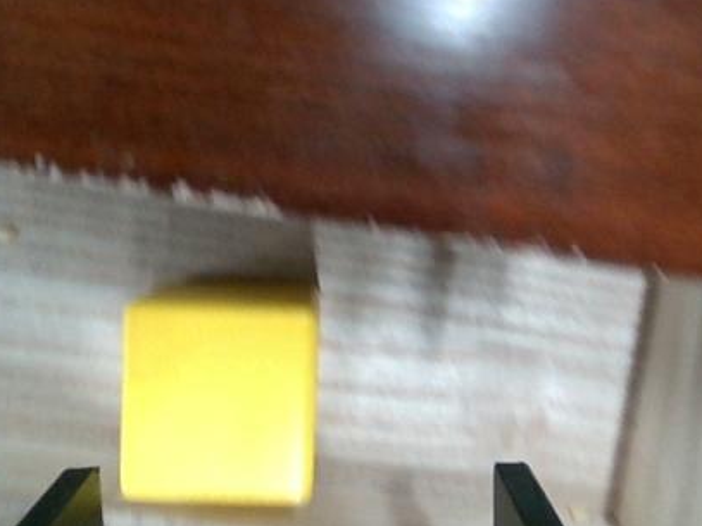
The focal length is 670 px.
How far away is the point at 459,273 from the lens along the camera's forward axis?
216mm

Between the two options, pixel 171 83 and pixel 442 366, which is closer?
pixel 171 83

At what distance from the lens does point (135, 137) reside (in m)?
0.125

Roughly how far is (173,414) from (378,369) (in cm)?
7.3

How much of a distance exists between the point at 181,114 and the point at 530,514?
0.326 feet

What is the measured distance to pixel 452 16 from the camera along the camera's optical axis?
4.95 inches

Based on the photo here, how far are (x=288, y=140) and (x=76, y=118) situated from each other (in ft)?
0.132

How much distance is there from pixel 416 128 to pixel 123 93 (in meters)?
0.056

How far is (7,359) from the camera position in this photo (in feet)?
0.709

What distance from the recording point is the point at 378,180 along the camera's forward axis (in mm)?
126

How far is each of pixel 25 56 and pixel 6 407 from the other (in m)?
0.137

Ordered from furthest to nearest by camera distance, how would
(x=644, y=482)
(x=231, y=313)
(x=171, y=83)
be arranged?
(x=644, y=482) > (x=231, y=313) > (x=171, y=83)

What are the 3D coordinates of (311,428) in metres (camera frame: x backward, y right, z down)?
(-0.174, -0.010, 0.043)

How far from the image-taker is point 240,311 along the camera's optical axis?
0.172m

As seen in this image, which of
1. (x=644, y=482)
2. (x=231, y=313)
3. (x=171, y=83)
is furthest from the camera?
(x=644, y=482)

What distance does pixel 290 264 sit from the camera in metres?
0.216

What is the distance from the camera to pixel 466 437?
0.728 feet

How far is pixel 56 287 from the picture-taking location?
0.215 metres

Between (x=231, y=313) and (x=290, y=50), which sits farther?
(x=231, y=313)

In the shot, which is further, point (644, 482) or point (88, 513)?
point (644, 482)

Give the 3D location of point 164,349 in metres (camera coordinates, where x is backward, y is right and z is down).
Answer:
(-0.171, -0.048, 0.022)

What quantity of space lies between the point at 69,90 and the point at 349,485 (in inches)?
6.02

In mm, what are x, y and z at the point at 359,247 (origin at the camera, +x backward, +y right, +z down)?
(-215, 3, -5)
